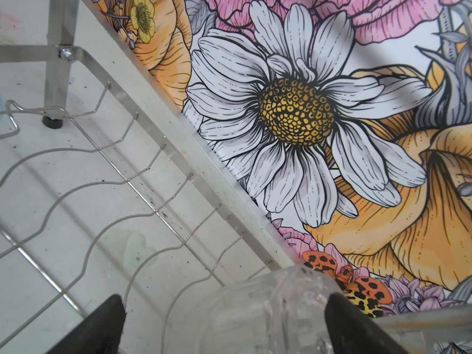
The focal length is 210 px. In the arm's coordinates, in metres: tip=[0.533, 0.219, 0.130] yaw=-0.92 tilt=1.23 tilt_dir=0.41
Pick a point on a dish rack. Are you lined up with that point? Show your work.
Dish rack: at (97, 208)
Going straight down, the gripper lands at: (136, 337)
Offset right in the picture ≈ -0.061 m
Offset up in the picture ≈ 0.092 m
Picture right, in the arm's axes = (cos(yaw), sin(yaw)) = (cos(-0.92), sin(-0.92)) = (0.606, -0.796)
Picture up, in the arm's axes = (-sin(yaw), cos(yaw)) = (0.796, 0.606)
Move = offset right × picture right + offset up × picture up = -0.061 × (0.606, -0.796) + 0.092 × (0.796, 0.606) = (0.036, 0.104) m
New position = tip + move = (0.533, 0.219) + (0.036, 0.104) = (0.569, 0.323) m
Length of the move = √(0.036² + 0.104²) = 0.110 m
Lined up (within 0.02 m)? 0.110 ≥ 0.02, so no
